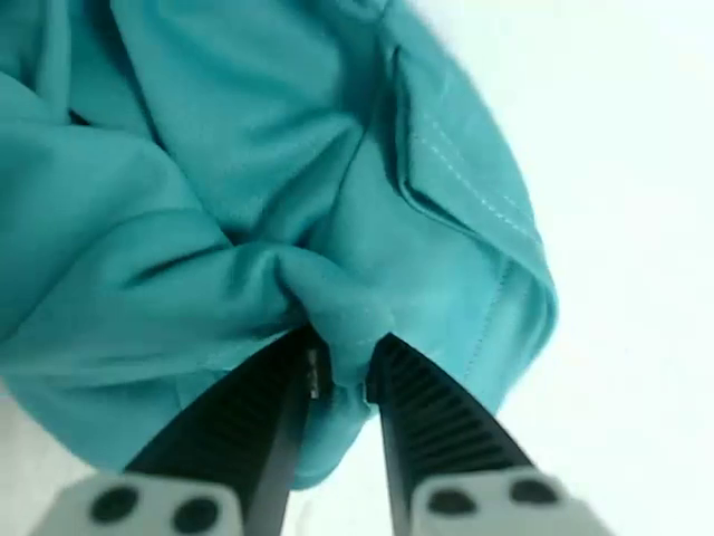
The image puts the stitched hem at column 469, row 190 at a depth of 6 inches.
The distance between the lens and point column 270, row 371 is 4 inches.
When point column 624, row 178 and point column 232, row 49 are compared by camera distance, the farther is point column 624, row 178.
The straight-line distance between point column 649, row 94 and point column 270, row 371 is 6 inches.
